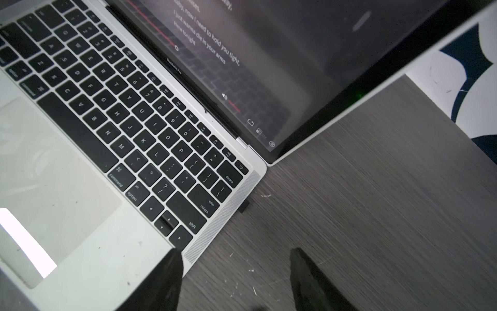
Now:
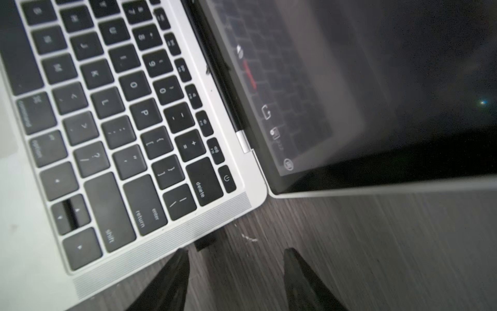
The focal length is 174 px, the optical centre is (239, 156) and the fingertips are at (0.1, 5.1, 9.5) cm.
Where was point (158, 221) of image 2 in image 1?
[214, 206]
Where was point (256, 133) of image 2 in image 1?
[247, 135]
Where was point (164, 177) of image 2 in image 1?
[207, 181]
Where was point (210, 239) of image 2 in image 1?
[245, 204]
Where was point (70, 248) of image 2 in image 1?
[174, 240]
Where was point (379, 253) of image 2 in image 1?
[340, 172]
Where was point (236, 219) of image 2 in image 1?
[254, 188]
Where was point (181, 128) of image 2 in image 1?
[204, 150]
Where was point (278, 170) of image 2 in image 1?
[267, 149]
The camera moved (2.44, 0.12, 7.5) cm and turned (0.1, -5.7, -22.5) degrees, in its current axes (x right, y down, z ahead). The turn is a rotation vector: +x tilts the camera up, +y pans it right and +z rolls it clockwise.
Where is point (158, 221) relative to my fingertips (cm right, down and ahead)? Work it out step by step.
In image 1: (214, 206)
Lens distortion: small
Corrected for the turn = (214, 206) rotated by (-0.1, 5.7, 22.5) degrees = (214, 196)
Parallax in x = 214 − 158 = 56 px
Pixels from centre = 214 − 239 = -25 px
Depth = (focal length × move right − pixels from centre × move ahead) ÷ parallax = (174 × 2.44 − (-25) × 7.5) ÷ 56 = (424.56 − (-187.5)) ÷ 56 = 612.06 ÷ 56 = 10.9 cm
Right of the camera ≈ -5.0 cm
Down from the camera ≈ 3.8 cm
From the fingertips = (right, down, depth) − fingertips = (-5.0, 3.8, 10.9) − (0.1, 5.1, 9.5) = (-5.1, -1.3, 1.4) cm
Between the fingers? no
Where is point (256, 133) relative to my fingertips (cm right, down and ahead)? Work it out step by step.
In image 1: (247, 135)
Lens distortion: small
Corrected for the turn = (247, 135) rotated by (-0.1, 5.7, 22.5) degrees = (272, 143)
Parallax in x = 272 − 256 = 16 px
Pixels from centre = 272 − 239 = 33 px
Depth = (focal length × move right − pixels from centre × move ahead) ÷ parallax = (174 × 2.44 − 33 × 7.5) ÷ 16 = (424.56 − 247.5) ÷ 16 = 177.06 ÷ 16 = 11.1 cm
Right of the camera = (x − centre x) × depth ÷ focal length = (256 − 239) × 11.1 ÷ 174 = 1.1 cm
Down from the camera = (y − centre y) × depth ÷ focal length = (133 − 156) × 11.1 ÷ 174 = -1.5 cm
From the fingertips = (right, down, depth) − fingertips = (1.1, -1.5, 11.1) − (0.1, 5.1, 9.5) = (1.0, -6.6, 1.6) cm
Between the fingers? no
